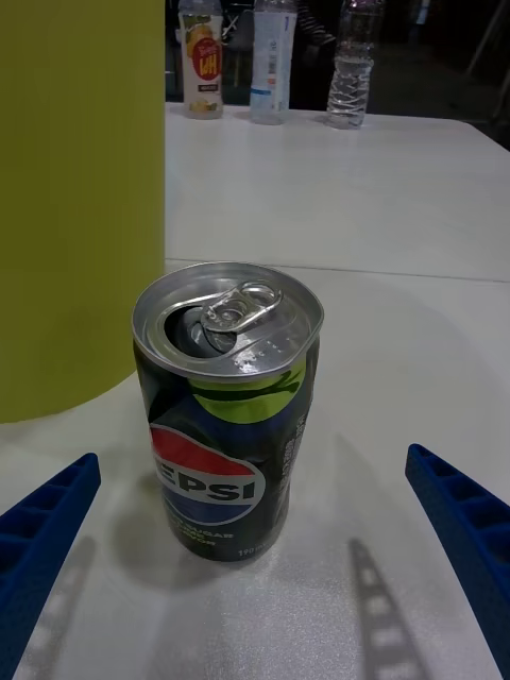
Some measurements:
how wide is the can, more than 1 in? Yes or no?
Yes.
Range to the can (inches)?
About 4.1 in.
